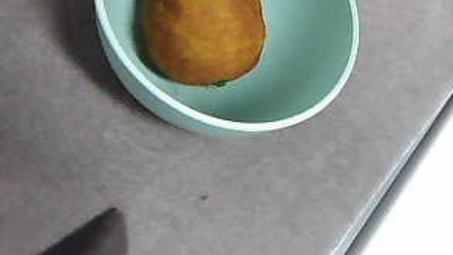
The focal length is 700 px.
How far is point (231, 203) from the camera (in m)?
0.326
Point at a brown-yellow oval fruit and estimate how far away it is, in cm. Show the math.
Position in the image: (201, 8)
Opposite edges: (143, 22), (258, 0)
Size in the image = sqrt((258 - 143)^2 + (22 - 0)^2) = 117 px
Real size ≈ 5.3 cm
Distance from the camera = focal length * real size / size in the image = 700 * 5.3 / 117 = 31.7 cm
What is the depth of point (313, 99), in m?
0.313
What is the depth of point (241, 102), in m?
0.335
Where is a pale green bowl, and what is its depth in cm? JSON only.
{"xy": [302, 71], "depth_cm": 33.8}
